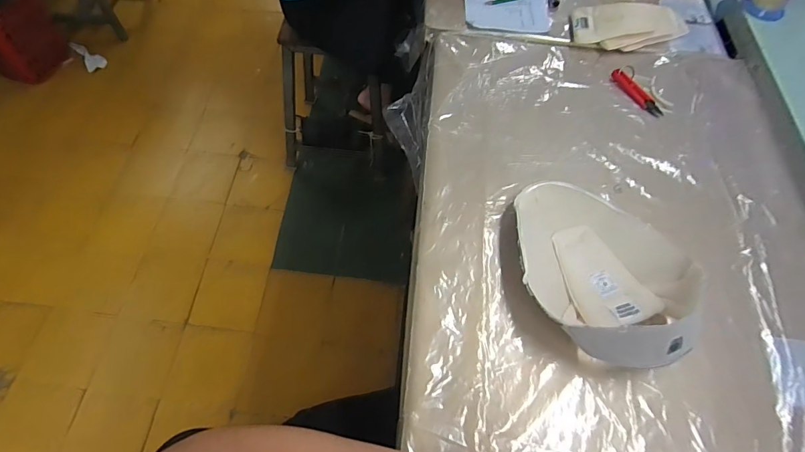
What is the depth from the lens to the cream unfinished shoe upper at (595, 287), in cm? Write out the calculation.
Opposite edges: (513, 201), (695, 338)
Real size across the line of sight ≈ 27.3 cm
Size in the image = sqrt((695 - 513)^2 + (338 - 201)^2) = 228 px
Focal length ≈ 420 px
Distance = focal length * real size / size in the image = 420 * 27.3 / 228 = 50.3 cm
